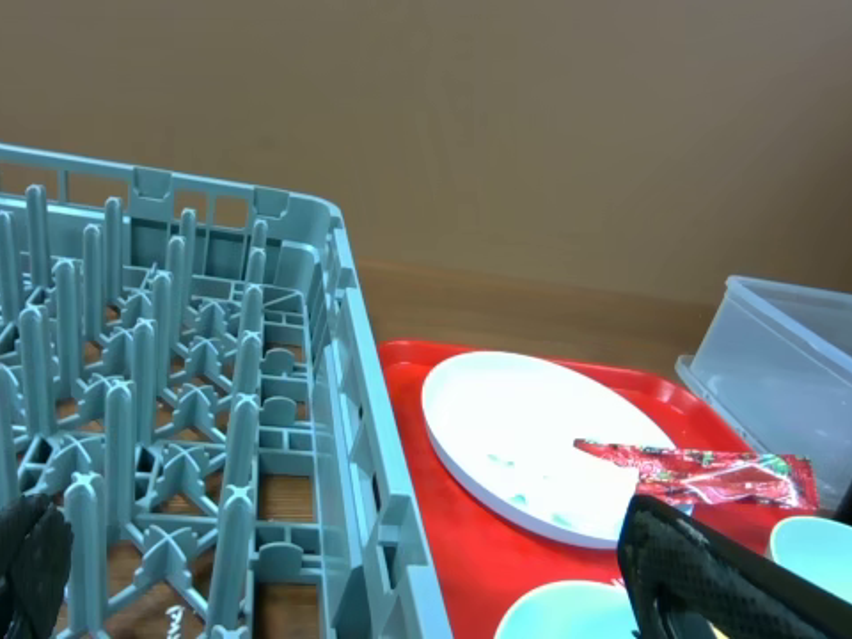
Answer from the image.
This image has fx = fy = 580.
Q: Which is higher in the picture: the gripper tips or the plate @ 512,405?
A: In the picture, the plate @ 512,405 appears higher than the gripper tips.
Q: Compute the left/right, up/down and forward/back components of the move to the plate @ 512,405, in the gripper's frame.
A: Move 12.7 cm to the right, 17.9 cm down and 29.7 cm forward.
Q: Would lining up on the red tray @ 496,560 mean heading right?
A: yes
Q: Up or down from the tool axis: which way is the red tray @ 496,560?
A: Shift down.
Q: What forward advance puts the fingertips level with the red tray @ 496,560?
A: The red tray @ 496,560: 15.4 cm.
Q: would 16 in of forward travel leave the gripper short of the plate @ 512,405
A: no
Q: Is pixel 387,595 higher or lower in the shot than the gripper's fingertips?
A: Pixel 387,595 is lower in the shot.
